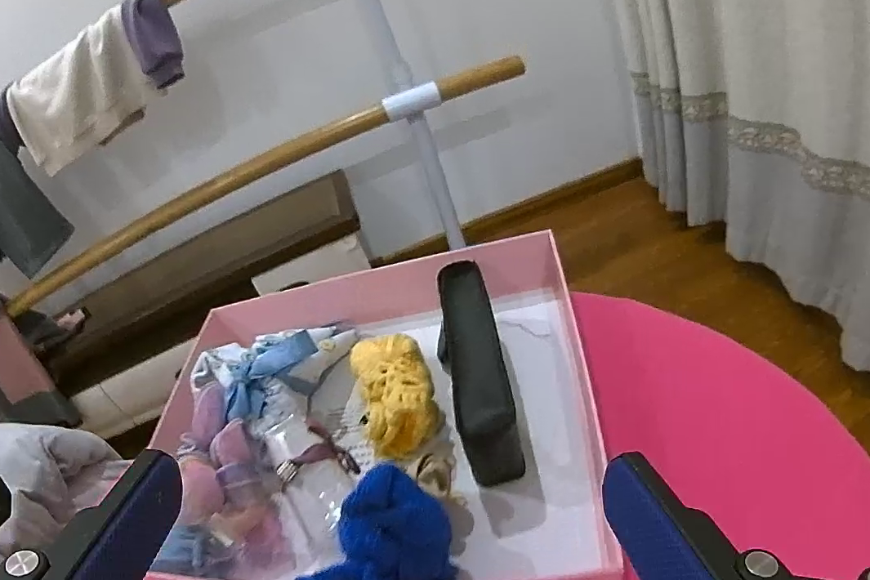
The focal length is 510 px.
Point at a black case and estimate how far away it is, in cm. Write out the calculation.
Position in the image: (469, 351)
Edge pixels: (450, 379), (504, 366)
Size in pixels = sqrt((504 - 450)^2 + (379 - 366)^2) = 56 px
Actual size ≈ 2.9 cm
Distance from the camera = focal length * actual size / size in pixels = 510 * 2.9 / 56 = 26.4 cm
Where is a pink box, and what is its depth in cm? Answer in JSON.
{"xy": [542, 547], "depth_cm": 22.6}
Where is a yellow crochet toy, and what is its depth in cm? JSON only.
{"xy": [392, 373], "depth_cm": 28.8}
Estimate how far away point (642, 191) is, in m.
1.635
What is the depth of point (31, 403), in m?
1.276
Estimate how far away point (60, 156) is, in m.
0.978
